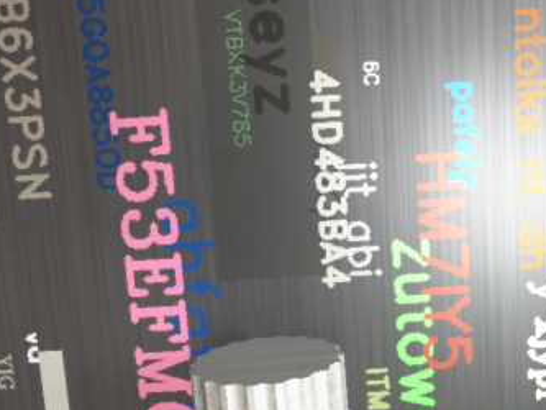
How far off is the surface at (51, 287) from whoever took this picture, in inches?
9.7 in
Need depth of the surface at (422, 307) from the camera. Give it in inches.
9.5 in
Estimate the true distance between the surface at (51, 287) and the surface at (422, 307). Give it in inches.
3.9 in
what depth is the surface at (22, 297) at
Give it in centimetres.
24.8 cm
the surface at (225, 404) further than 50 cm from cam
no
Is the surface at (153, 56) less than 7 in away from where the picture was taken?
no
